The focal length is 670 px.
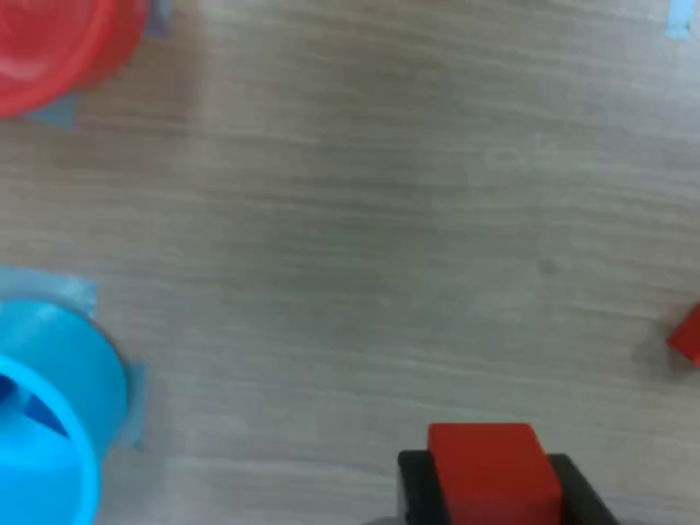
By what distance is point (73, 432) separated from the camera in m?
0.239

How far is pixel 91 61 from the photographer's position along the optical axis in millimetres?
207

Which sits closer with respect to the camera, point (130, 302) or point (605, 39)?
point (605, 39)

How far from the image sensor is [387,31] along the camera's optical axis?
0.912 ft

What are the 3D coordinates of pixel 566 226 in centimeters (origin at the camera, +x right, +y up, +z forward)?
(9.8, 1.7, 30.4)

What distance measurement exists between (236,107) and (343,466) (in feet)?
0.586

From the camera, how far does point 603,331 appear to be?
1.044 ft

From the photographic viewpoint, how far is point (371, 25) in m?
0.277

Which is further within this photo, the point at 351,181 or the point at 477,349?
the point at 477,349

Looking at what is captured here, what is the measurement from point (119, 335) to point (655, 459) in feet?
0.880

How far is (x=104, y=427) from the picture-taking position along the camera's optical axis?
264 mm

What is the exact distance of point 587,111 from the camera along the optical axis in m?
0.290

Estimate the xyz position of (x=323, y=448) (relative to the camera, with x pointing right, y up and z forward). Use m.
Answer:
(-0.013, -0.090, 0.328)

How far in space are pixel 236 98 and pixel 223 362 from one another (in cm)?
12.1

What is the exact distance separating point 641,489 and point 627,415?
43 mm

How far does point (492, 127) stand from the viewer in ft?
0.952

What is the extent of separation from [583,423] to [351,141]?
0.587 ft

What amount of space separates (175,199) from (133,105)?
4.2 centimetres

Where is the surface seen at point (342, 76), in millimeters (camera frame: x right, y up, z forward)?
(-3, 79, 282)

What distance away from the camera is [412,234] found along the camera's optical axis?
0.989ft

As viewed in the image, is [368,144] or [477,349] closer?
[368,144]
